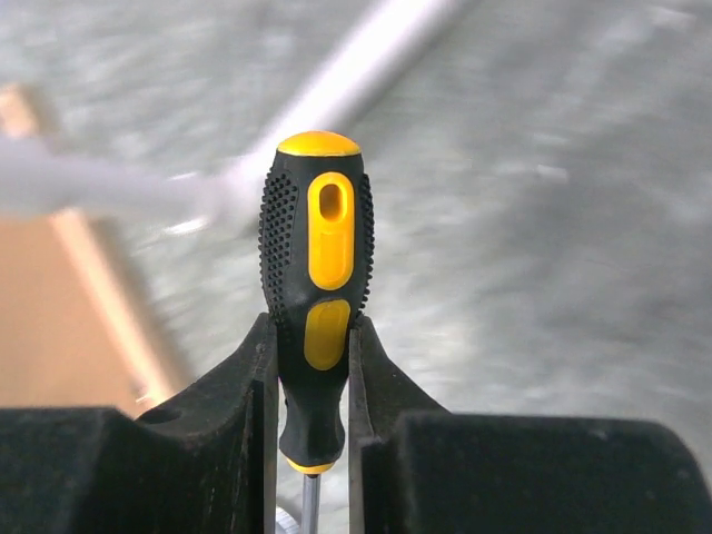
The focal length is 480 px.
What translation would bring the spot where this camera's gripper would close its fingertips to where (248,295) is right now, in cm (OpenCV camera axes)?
(-5.6, 0.0, 15.0)

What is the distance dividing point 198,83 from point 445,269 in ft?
0.73

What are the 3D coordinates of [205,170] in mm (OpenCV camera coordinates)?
(-103, -66, 325)

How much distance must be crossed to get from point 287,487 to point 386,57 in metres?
0.24

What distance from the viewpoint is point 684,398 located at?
0.19 m

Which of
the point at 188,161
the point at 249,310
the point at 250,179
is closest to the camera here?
the point at 250,179

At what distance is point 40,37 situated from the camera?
1.473ft

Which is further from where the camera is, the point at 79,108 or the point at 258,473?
the point at 79,108

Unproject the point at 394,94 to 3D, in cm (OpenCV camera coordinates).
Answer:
(2.0, -9.3, 25.8)

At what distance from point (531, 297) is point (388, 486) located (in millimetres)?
193

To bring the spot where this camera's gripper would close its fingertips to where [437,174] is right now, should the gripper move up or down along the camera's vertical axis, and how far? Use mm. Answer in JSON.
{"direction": "up", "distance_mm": 65}

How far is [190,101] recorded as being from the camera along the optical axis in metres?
0.34

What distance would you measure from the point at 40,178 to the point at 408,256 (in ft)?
0.55

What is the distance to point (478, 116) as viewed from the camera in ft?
0.77

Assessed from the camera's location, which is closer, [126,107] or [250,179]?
[250,179]

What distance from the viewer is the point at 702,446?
0.18 m

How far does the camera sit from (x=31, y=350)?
15.79 inches

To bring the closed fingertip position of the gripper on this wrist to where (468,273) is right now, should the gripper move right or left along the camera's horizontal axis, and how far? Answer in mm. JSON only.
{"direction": "right", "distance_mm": 65}

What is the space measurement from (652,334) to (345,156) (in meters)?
0.15

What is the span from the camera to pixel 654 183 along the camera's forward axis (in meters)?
0.20

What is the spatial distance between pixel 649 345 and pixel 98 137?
1.341 feet

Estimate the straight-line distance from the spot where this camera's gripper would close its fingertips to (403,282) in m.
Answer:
0.11

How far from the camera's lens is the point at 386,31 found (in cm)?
23.6

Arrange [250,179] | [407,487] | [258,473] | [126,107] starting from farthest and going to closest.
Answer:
[126,107] > [250,179] > [258,473] > [407,487]

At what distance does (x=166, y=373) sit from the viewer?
12.27 inches

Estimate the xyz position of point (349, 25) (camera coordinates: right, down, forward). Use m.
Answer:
(-0.004, -0.139, 0.276)
